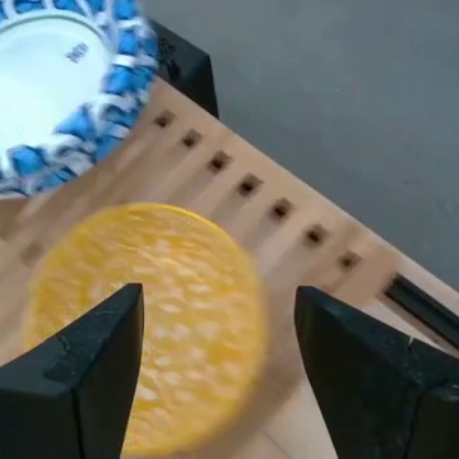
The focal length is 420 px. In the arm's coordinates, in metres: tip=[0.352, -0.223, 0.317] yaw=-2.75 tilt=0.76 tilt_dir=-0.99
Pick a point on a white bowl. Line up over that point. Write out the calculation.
White bowl: at (13, 94)
Going straight down, the gripper lands at: (246, 349)
Error right in the image ≈ -0.152 m
Error up in the image ≈ 0.172 m
Image right, in the arm's axes = (cos(yaw), sin(yaw)) = (cos(-2.75), sin(-2.75)) = (-0.924, -0.382)
Image up, in the arm's axes = (-sin(yaw), cos(yaw)) = (0.382, -0.924)
Move = error right * image right + error up * image up = -0.152 * (-0.924, -0.382) + 0.172 * (0.382, -0.924) = (0.206, -0.101) m
New position = tip + move = (0.352, -0.223) + (0.206, -0.101) = (0.558, -0.324) m
Distance to move = sqrt(0.206^2 + (-0.101)^2) = 0.229 m
Lined up before moving (within 0.02 m)? 0.229 >= 0.02, so no
